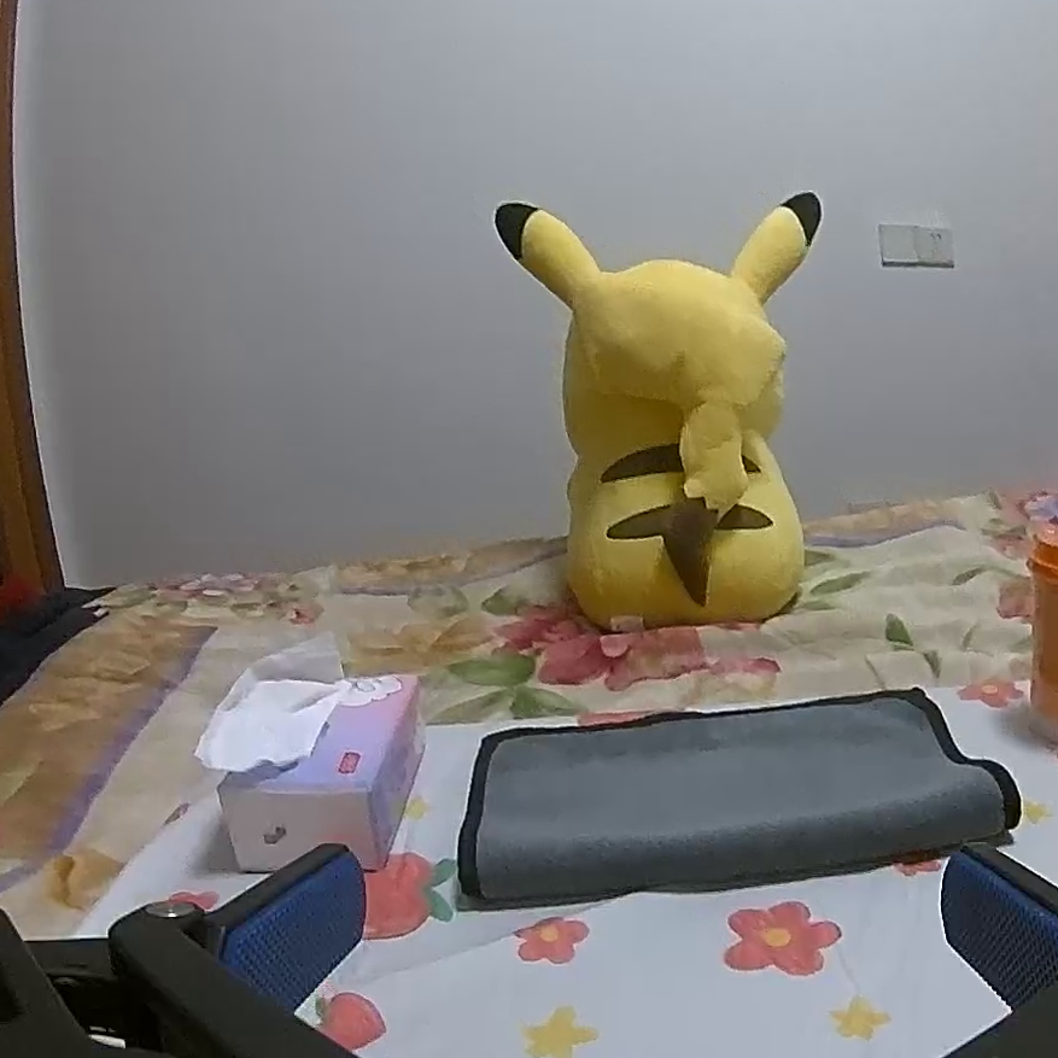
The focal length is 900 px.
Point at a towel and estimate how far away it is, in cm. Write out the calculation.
Position in the image: (731, 793)
Opposite edges: (461, 825), (1006, 771)
Size in pixels = √((1006 - 461)² + (825 - 771)²) = 548 px
Real size ≈ 30.4 cm
Distance = focal length · real size / size in pixels = 900 · 30.4 / 548 = 49.9 cm
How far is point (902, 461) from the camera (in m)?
1.908
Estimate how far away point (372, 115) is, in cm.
152.6
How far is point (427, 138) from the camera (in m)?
1.560
